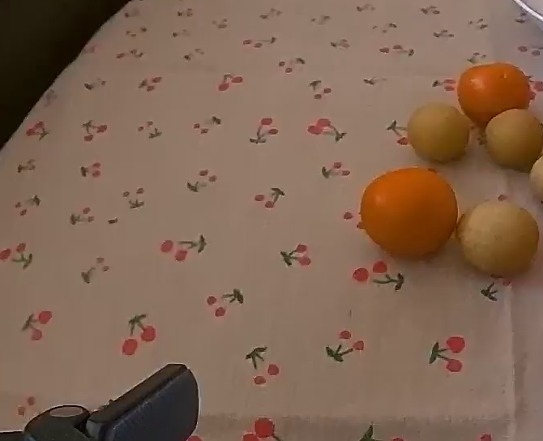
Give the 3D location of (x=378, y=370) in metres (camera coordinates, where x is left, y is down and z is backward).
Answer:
(-0.036, 0.051, -0.202)

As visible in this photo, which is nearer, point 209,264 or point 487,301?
point 487,301

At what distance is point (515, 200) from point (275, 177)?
106mm

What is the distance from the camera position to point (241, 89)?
12.66 inches

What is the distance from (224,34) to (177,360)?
0.222 m

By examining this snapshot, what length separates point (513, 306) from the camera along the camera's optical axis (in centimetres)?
20.8

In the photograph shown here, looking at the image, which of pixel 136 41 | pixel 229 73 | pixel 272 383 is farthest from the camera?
pixel 136 41

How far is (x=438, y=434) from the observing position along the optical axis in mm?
182

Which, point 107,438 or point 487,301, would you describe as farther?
point 487,301

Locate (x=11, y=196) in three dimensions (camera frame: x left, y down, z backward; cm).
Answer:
(13.4, -1.3, -29.2)

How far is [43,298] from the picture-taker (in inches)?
9.65

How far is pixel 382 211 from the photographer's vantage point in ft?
0.718

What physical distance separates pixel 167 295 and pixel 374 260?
0.083 metres

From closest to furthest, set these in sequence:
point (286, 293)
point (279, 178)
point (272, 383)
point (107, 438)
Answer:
point (107, 438) < point (272, 383) < point (286, 293) < point (279, 178)

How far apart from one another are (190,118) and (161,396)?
20.6 cm

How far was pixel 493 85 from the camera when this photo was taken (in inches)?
10.02

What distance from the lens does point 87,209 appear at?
27.7cm

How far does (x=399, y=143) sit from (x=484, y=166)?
0.041m

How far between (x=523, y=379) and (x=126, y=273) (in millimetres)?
160

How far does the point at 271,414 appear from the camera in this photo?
19.8 centimetres

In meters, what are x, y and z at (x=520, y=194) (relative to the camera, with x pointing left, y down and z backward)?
(-0.105, -0.012, -0.244)

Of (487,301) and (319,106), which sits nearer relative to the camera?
(487,301)

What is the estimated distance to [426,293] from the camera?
21.9cm
